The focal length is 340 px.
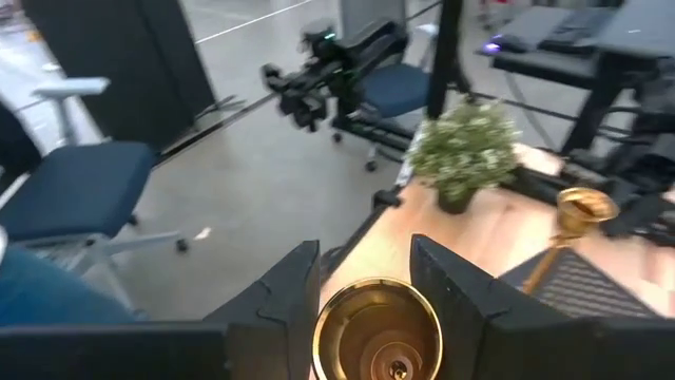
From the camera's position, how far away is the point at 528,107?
2.517 m

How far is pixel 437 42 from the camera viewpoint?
2.079 feet

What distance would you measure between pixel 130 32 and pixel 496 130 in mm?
2180

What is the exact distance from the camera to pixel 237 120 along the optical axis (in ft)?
8.705

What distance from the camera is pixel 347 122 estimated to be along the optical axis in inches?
35.68

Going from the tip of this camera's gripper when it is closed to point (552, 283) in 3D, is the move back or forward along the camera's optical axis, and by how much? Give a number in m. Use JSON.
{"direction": "forward", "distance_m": 0.302}

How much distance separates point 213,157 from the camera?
2.301 m

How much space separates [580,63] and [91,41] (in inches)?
88.02

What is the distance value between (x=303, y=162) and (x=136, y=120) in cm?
108.6

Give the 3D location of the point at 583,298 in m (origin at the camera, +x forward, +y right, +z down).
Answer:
(0.396, 0.292, 0.123)

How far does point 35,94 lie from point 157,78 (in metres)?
0.937

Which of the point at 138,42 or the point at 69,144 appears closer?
the point at 69,144

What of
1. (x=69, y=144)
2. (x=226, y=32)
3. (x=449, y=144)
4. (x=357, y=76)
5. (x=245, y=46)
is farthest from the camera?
(x=226, y=32)

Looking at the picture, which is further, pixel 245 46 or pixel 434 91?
pixel 245 46

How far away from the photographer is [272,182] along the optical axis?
208.3cm

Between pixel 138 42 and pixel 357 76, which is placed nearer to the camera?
pixel 357 76

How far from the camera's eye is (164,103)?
7.471ft

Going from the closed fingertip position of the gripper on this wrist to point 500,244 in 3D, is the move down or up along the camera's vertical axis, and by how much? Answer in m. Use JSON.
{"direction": "down", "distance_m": 0.076}

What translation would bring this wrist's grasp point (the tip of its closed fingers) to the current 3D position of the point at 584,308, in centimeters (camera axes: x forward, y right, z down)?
(27.7, 27.6, 11.4)

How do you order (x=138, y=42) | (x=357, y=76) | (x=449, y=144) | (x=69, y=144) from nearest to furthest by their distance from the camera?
(x=449, y=144) < (x=357, y=76) < (x=69, y=144) < (x=138, y=42)

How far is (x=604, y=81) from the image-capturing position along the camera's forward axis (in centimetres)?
94.9

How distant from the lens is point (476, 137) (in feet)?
1.784

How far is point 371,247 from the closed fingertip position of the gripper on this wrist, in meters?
0.539

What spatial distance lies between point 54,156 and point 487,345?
1.779 metres

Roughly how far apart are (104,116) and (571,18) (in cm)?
233.7

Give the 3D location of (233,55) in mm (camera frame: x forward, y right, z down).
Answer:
(3667, -1086, -1482)

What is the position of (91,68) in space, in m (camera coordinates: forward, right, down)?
(1.848, -1.329, -0.682)
